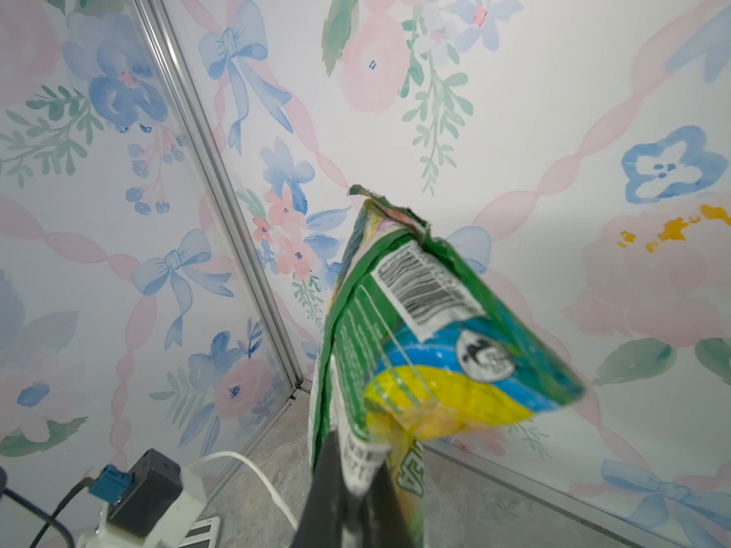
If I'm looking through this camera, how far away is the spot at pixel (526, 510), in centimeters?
47.3 cm
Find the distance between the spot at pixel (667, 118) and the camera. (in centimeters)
25.7 cm
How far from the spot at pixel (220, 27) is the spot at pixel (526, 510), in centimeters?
80.5 cm
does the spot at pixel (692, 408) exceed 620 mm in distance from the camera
No
